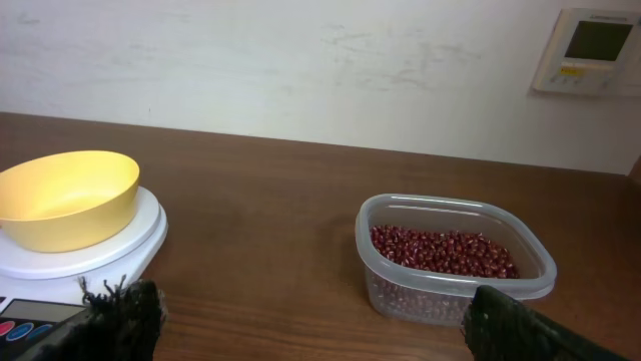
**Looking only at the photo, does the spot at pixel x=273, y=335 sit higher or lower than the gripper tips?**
In the photo, the spot at pixel x=273, y=335 appears lower than the gripper tips.

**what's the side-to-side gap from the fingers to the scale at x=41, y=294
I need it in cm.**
I'd say 22.3 cm left.

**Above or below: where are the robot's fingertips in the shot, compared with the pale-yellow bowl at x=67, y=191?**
In the shot, the robot's fingertips are below the pale-yellow bowl at x=67, y=191.

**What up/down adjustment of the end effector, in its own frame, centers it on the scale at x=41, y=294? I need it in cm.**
Go 12.0 cm down.

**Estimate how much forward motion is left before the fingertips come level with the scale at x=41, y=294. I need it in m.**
Approximately 0.124 m.

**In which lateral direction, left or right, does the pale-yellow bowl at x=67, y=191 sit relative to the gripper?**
I'd say left.

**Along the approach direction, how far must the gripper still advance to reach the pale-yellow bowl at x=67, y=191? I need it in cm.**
Looks like 22.7 cm.

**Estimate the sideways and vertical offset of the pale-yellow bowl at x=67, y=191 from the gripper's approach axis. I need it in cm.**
You'd move 26.2 cm left and 7.9 cm down.

